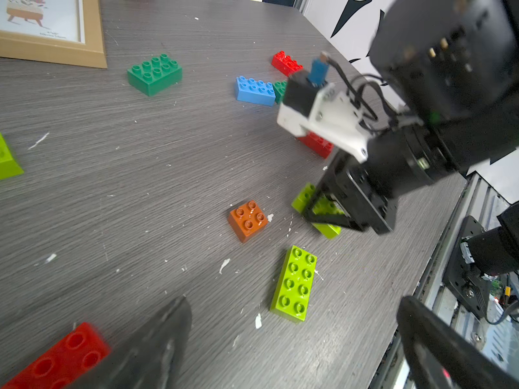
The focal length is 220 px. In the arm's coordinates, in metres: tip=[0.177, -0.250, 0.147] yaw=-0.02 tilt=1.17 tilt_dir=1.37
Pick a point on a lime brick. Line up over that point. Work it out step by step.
Lime brick: pixel (289, 303)
Where the gripper would land: (231, 340)
Gap right in the image ≈ 0.048 m
Gap up in the image ≈ 0.028 m
Image right, in the arm's axes = (cos(yaw), sin(yaw)) = (cos(-0.02), sin(-0.02)) = (1.000, -0.020)
Image up, in the arm's axes = (-sin(yaw), cos(yaw)) = (0.020, 1.000)
Move = gap right × image right + gap up × image up = 0.048 × (1.000, -0.020) + 0.028 × (0.020, 1.000) = (0.049, 0.027) m
New position = tip + move = (0.177, -0.250) + (0.049, 0.027) = (0.226, -0.223) m
Length of the move = √(0.049² + 0.027²) = 0.056 m
Lined up to begin with (within 0.02 m)? 0.056 ≥ 0.02, so no
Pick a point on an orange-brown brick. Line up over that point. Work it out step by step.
Orange-brown brick: pixel (246, 218)
Where the gripper would land: (231, 340)
Gap right in the image ≈ -0.004 m
Gap up in the image ≈ 0.104 m
Image right, in the arm's axes = (cos(yaw), sin(yaw)) = (cos(-0.02), sin(-0.02)) = (1.000, -0.020)
Image up, in the arm's axes = (-sin(yaw), cos(yaw)) = (0.020, 1.000)
Move = gap right × image right + gap up × image up = -0.004 × (1.000, -0.020) + 0.104 × (0.020, 1.000) = (-0.002, 0.104) m
New position = tip + move = (0.177, -0.250) + (-0.002, 0.104) = (0.175, -0.146) m
Length of the move = √((-0.002)² + 0.104²) = 0.104 m
Lined up to begin with (within 0.02 m)? 0.104 ≥ 0.02, so no
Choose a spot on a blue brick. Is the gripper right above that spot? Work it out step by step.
Blue brick: pixel (253, 91)
Where the gripper would land: (231, 340)
Gap right in the image ≈ -0.023 m (measured parallel to the ground, though from here the point appears right of the landing spot)
Gap up in the image ≈ 0.320 m
Image right, in the arm's axes = (cos(yaw), sin(yaw)) = (cos(-0.02), sin(-0.02)) = (1.000, -0.020)
Image up, in the arm's axes = (-sin(yaw), cos(yaw)) = (0.020, 1.000)
Move = gap right × image right + gap up × image up = -0.023 × (1.000, -0.020) + 0.320 × (0.020, 1.000) = (-0.017, 0.320) m
New position = tip + move = (0.177, -0.250) + (-0.017, 0.320) = (0.160, 0.070) m
Length of the move = √((-0.017)² + 0.320²) = 0.320 m
Lined up (within 0.02 m)? 0.320 ≥ 0.02, so no
